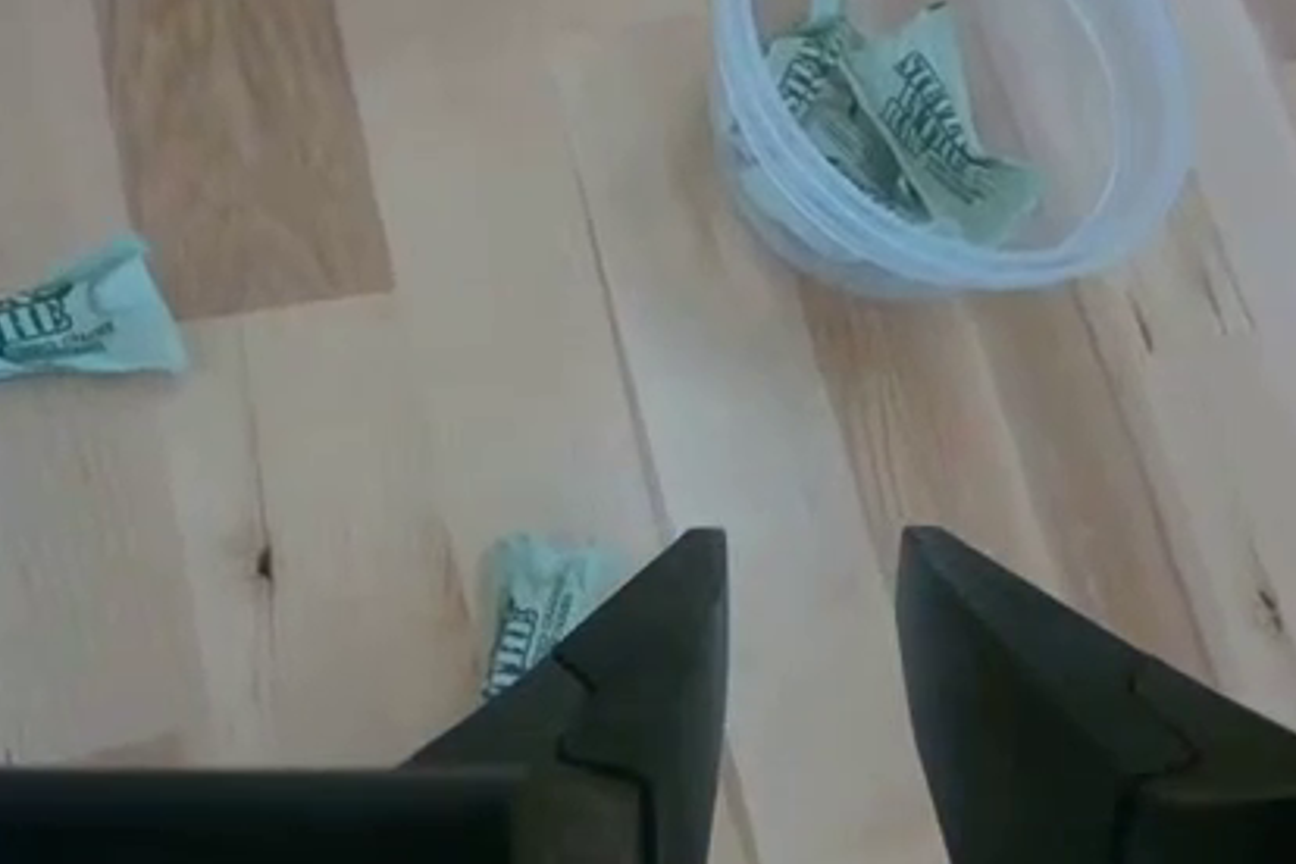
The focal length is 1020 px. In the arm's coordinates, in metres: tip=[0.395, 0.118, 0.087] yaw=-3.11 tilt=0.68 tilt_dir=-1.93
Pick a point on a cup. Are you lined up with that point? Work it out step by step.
Cup: at (953, 51)
Where the gripper would land if it went straight down: (618, 612)
Error right in the picture ≈ 0.067 m
Error up in the picture ≈ 0.124 m
Picture right, in the arm's axes = (cos(yaw), sin(yaw)) = (cos(-3.11), sin(-3.11)) = (-1.000, -0.032)
Picture up, in the arm's axes = (-sin(yaw), cos(yaw)) = (0.032, -1.000)
Move = error right × picture right + error up × picture up = 0.067 × (-1.000, -0.032) + 0.124 × (0.032, -1.000) = (-0.063, -0.126) m
Goal = tip + move = (0.395, 0.118) + (-0.063, -0.126) = (0.332, -0.008) m
Length of the move = √((-0.063)² + (-0.126)²) = 0.141 m
Lined up (within 0.02 m)? 0.141 ≥ 0.02, so no
